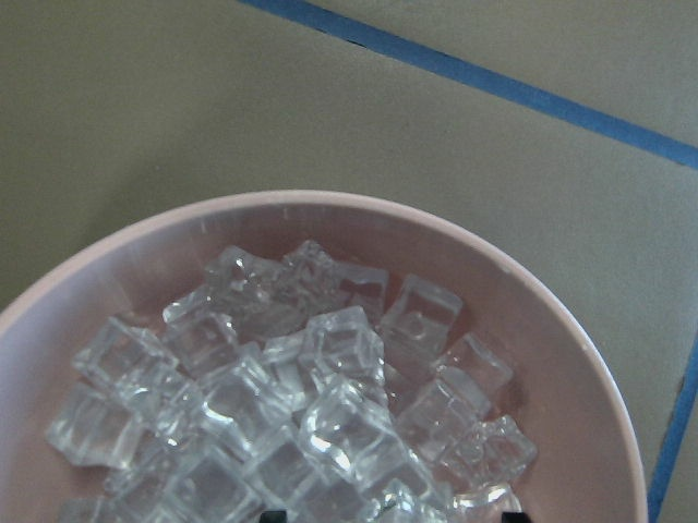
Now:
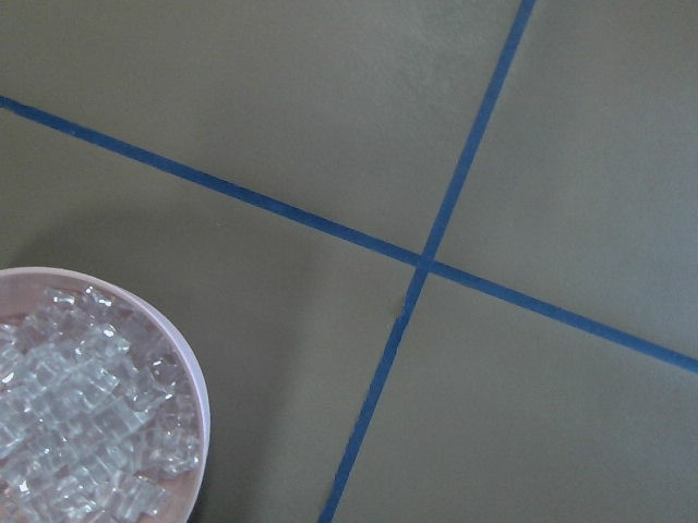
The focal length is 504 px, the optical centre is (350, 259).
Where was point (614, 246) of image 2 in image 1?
out of view
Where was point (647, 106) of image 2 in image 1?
out of view
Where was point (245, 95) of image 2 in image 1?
out of view
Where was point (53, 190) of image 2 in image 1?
[167, 80]
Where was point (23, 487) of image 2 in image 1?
out of view
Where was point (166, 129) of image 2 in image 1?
out of view
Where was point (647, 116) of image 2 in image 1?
out of view
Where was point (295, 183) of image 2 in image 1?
[569, 59]
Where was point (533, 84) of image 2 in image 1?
out of view
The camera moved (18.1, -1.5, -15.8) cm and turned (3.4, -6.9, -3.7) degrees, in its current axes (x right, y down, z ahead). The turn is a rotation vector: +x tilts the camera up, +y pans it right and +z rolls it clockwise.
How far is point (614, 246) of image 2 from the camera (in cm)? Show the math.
Same point in image 1: out of view, so can't triangulate
Depth: about 38.8 cm
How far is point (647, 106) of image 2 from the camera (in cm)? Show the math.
Same point in image 1: out of view, so can't triangulate
Depth: about 39.0 cm
